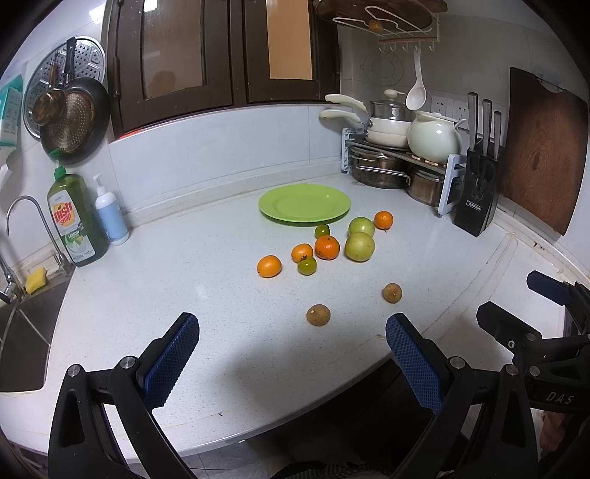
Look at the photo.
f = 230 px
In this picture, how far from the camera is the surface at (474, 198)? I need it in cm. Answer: That's 40.2 centimetres.
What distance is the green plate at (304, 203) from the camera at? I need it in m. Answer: 0.558 metres, roughly.
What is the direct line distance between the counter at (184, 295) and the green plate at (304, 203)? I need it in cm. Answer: I'd say 36.0 centimetres.
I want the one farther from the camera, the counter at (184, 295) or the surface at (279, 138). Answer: The surface at (279, 138) sits farther back.
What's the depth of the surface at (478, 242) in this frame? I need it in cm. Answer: I'd estimate 40.7 centimetres.
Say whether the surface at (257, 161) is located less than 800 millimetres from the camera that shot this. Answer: yes
